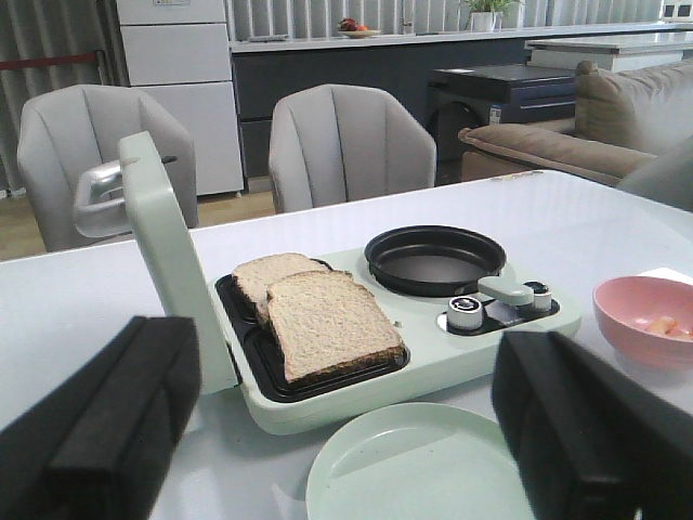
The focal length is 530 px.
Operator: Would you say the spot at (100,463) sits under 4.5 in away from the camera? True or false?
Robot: true
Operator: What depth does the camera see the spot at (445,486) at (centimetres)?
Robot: 41.1 cm
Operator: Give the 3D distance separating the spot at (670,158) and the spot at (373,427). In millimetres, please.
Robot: 906 mm
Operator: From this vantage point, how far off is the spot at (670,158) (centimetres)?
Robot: 104.7 cm
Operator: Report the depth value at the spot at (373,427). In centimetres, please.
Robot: 45.6 cm
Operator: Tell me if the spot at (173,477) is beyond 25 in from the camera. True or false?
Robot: false
